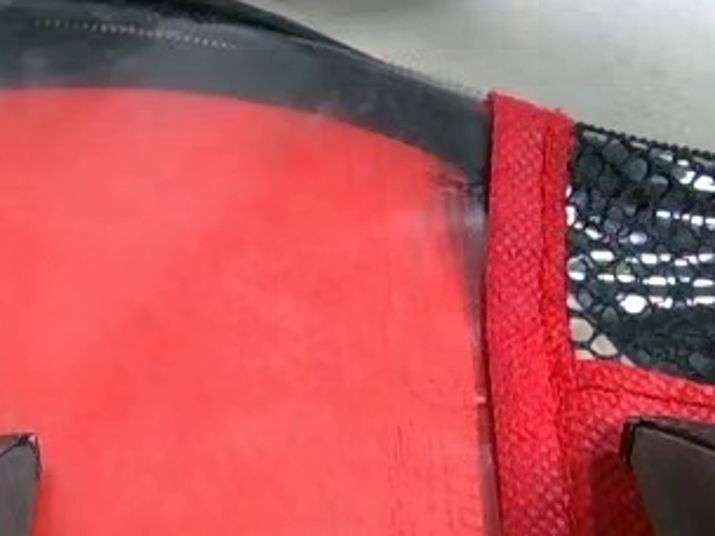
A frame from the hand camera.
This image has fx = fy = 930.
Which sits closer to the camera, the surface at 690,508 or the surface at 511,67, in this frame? The surface at 690,508
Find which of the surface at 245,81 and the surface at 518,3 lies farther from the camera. The surface at 518,3
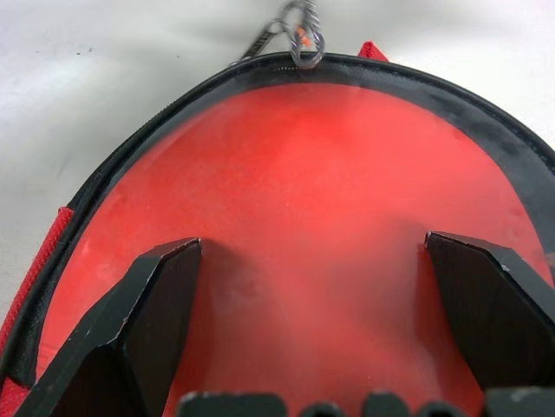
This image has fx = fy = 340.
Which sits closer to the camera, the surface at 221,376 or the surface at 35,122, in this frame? The surface at 221,376
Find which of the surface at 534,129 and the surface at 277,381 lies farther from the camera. The surface at 534,129
